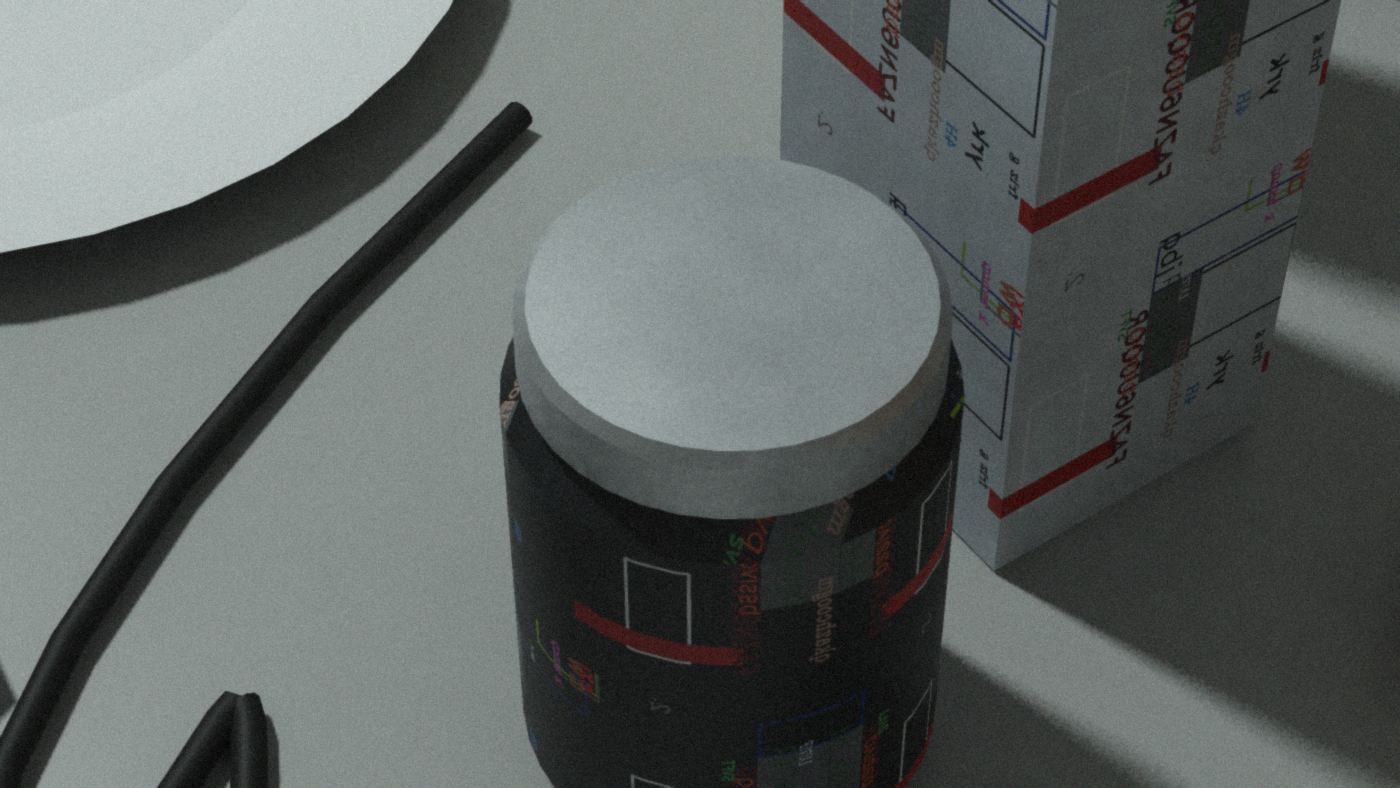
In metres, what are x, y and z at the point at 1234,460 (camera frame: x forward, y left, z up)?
(0.571, -0.104, -0.013)

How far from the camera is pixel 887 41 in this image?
1.638ft

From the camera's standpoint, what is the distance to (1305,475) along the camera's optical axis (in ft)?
1.865

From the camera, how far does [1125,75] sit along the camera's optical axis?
47.4 cm

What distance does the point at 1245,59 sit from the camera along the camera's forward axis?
1.615 feet

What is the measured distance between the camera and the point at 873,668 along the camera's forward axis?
473 millimetres

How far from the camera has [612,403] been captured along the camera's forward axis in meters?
0.437

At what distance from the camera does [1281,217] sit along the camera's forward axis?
533 millimetres

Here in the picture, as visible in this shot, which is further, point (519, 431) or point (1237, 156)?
point (1237, 156)

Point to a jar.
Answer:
(730, 481)

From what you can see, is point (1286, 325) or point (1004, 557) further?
point (1286, 325)

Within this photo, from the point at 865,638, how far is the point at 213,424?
0.163m

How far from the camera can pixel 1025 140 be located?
1.561ft

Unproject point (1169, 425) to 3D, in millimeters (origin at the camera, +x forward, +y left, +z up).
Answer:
(557, -89, -6)

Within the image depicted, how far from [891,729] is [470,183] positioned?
18.4cm

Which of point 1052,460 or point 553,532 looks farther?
point 1052,460

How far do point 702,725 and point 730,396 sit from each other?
0.063 meters

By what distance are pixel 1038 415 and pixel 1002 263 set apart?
0.038 m
